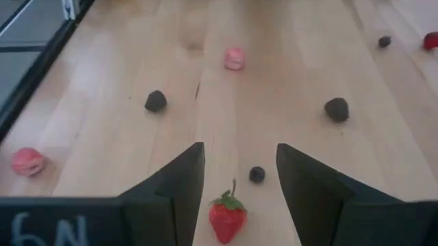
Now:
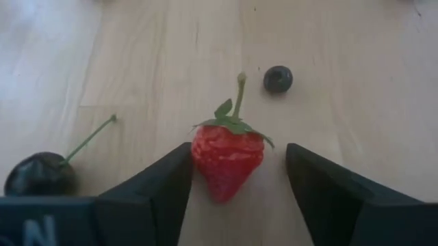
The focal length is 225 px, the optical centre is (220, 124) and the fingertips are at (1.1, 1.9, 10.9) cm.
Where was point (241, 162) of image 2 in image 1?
[232, 224]
